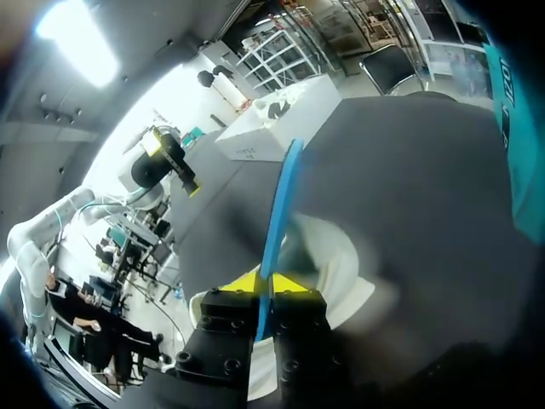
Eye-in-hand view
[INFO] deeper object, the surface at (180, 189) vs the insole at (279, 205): the surface at (180, 189)
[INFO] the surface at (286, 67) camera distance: 290.0 cm
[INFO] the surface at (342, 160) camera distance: 30.2 cm
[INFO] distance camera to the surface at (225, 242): 38.4 cm
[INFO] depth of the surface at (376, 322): 13.1 cm
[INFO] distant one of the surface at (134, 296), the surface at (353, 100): the surface at (134, 296)
